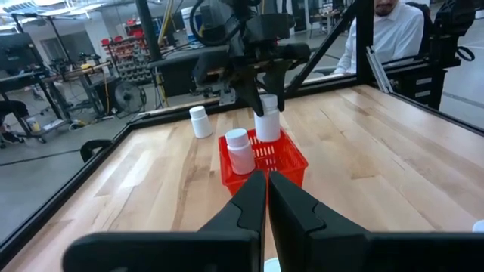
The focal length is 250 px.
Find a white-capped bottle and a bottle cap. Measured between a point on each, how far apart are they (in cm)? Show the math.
White-capped bottle: pixel (240, 153), depth ~ 36.9 cm
Bottle cap: pixel (236, 136), depth ~ 36.9 cm
Difference in the image plane ~ 2.7 cm
Depth difference = 36.9 - 36.9 = 0.0 cm
Straight-line distance = sqrt(difference in the image plane**2 + depth difference**2) = sqrt(2.7**2 + 0.0**2) = 2.7 cm
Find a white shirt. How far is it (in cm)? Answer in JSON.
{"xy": [387, 41], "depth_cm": 87.5}
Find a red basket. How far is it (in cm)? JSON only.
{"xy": [277, 155], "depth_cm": 41.3}
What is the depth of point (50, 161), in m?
2.471
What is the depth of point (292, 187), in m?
0.087
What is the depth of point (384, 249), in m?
0.035
